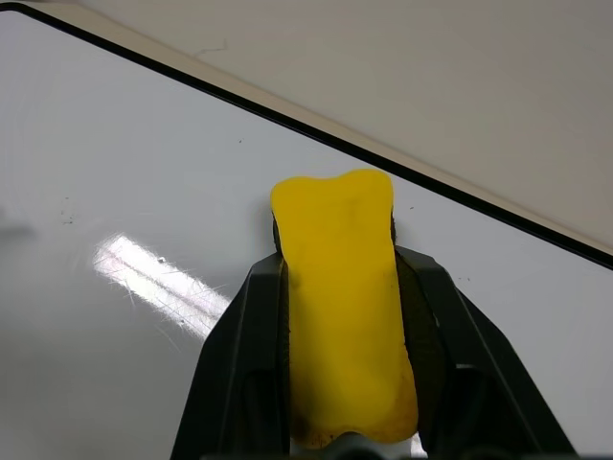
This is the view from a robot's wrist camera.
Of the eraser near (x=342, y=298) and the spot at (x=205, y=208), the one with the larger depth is the spot at (x=205, y=208).
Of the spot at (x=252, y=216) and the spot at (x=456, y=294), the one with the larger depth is the spot at (x=252, y=216).
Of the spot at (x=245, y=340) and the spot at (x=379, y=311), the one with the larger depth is the spot at (x=379, y=311).
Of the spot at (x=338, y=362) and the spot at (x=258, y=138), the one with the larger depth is the spot at (x=258, y=138).
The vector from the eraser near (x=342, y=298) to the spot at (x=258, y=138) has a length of 7.3 centimetres.
